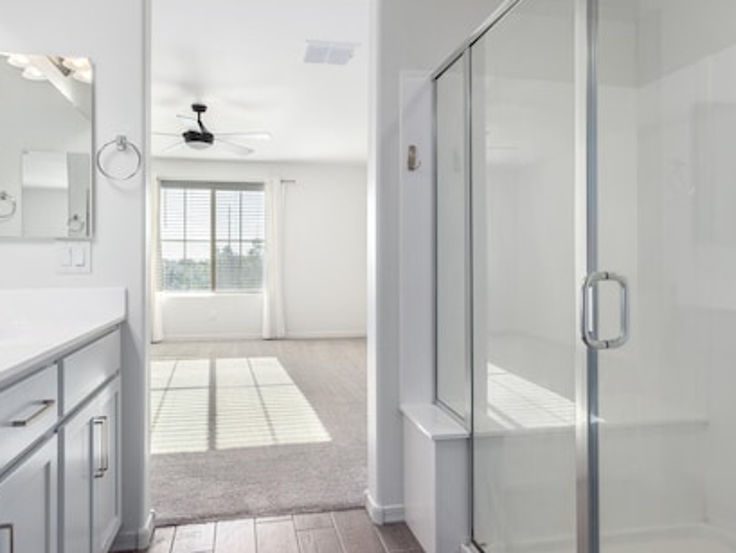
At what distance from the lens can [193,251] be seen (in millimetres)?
8067

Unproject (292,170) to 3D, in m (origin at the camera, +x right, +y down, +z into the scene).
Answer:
(-1.06, -1.51, 8.13)

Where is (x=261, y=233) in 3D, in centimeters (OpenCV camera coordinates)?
(-151, -63, 823)

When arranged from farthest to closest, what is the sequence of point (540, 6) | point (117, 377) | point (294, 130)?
point (294, 130)
point (117, 377)
point (540, 6)

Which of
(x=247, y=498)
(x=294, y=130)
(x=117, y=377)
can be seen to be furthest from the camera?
(x=294, y=130)

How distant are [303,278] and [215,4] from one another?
549 centimetres

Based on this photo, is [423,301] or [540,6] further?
[423,301]

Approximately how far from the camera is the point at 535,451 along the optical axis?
1.74 meters

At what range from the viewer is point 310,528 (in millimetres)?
2461

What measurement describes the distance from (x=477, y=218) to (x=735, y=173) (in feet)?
3.50

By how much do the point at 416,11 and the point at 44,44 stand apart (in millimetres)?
1504

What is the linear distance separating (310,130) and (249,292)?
3.01 meters

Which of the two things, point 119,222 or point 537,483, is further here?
point 119,222

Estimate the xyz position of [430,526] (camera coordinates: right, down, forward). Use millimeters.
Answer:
(234, 921, 2189)

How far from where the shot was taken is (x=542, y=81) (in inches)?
65.8

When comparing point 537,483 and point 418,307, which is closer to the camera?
point 537,483

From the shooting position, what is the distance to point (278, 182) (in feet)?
26.3

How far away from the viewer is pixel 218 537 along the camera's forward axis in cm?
238

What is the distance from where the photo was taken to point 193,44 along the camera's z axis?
355 centimetres

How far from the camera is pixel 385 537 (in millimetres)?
2384

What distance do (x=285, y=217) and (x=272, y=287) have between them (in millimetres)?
1006

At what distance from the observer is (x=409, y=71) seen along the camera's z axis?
2480 mm

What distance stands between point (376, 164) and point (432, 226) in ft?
1.19
